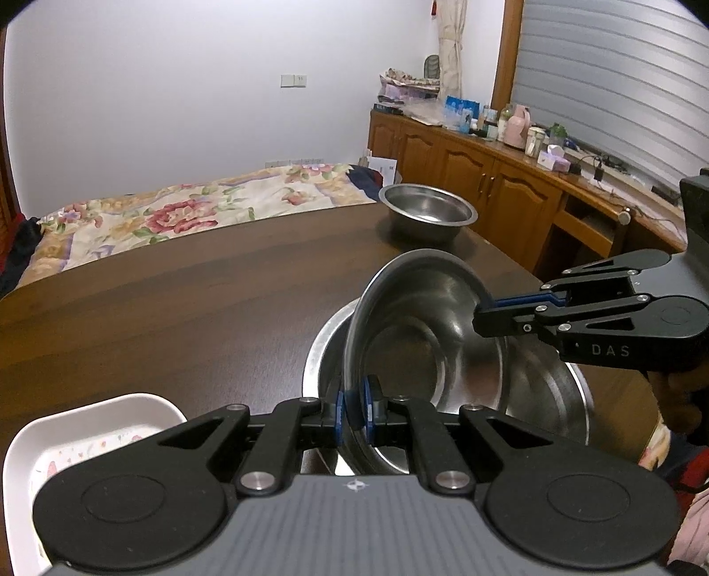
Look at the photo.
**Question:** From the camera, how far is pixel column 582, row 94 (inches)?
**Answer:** 44.5

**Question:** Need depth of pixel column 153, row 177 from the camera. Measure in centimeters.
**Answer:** 166.7

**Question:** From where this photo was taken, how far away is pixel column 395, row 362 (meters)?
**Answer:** 0.183

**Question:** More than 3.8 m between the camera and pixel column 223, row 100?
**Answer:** nope

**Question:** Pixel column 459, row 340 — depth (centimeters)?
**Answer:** 20.3

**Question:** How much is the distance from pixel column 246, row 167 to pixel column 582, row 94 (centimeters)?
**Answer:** 208.9

